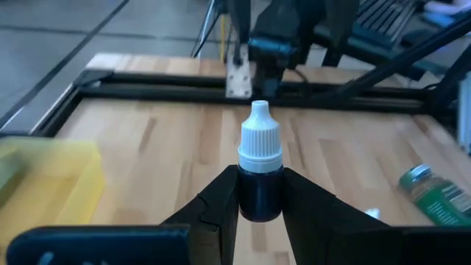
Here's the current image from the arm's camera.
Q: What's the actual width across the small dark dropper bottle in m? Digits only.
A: 0.016
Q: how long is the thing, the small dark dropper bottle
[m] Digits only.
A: 0.046
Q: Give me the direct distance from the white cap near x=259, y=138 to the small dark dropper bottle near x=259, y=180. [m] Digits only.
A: 0.016
